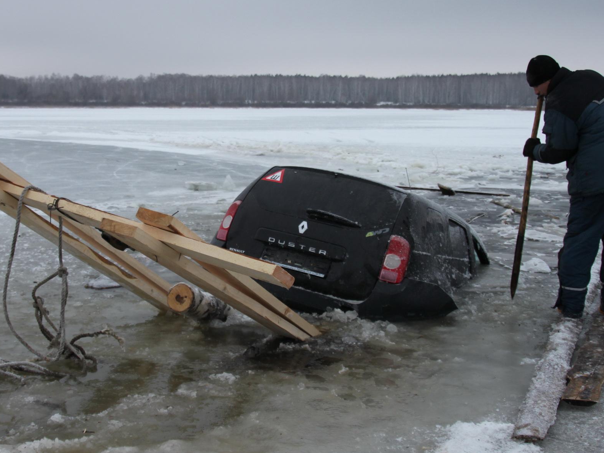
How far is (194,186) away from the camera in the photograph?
471 inches

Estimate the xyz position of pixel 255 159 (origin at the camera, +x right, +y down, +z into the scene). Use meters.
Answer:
(-1.29, -1.87, 18.09)

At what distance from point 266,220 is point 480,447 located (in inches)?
94.2

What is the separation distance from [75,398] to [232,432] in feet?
3.10

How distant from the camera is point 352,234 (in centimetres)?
475

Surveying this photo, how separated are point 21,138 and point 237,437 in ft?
78.5

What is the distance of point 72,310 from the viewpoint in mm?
5142

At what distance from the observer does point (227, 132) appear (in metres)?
29.8

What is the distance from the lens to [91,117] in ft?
147

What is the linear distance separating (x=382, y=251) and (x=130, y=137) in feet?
74.2

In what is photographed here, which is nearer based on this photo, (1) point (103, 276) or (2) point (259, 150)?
(1) point (103, 276)

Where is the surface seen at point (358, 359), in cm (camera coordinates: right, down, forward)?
(36, 86, 432)

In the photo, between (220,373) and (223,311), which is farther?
(223,311)

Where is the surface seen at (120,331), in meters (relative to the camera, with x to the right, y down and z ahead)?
(-1.31, 0.76, 4.70)

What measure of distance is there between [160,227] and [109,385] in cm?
103

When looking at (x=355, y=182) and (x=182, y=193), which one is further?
(x=182, y=193)

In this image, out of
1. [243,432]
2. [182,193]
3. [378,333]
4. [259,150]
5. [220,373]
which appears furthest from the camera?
[259,150]

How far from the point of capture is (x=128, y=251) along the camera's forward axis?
24.2ft

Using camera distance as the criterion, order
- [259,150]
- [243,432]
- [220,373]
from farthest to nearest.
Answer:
[259,150]
[220,373]
[243,432]

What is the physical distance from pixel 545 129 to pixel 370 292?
1.97 metres

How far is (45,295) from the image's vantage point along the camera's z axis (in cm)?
544

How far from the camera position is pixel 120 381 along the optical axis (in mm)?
3816

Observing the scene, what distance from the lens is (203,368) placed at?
4.07 m
